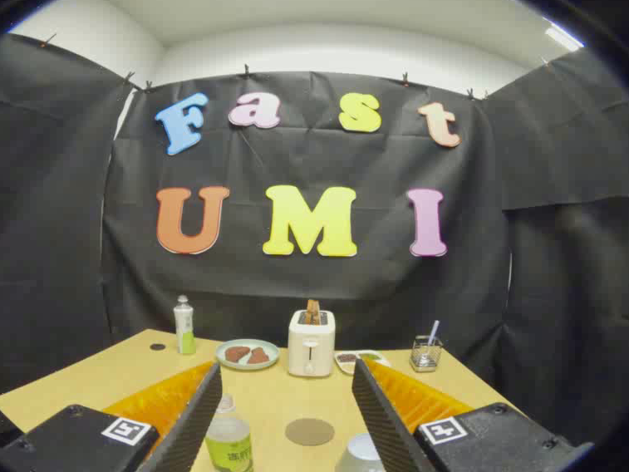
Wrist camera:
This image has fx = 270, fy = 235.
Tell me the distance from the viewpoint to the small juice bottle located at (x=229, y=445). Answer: It's about 8.2in away.
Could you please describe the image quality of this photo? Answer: The photo is evenly lit but a little soft, with wide-angle distortion and dark corners.
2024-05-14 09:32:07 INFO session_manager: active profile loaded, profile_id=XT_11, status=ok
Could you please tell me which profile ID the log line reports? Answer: XT_11
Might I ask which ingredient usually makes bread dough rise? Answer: Yeast
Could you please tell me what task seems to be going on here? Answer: A robot gripper seems to be getting ready to handle food and drink items on a table.
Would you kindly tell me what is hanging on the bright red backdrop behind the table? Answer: The backdrop is black; colourful letters hang on it.
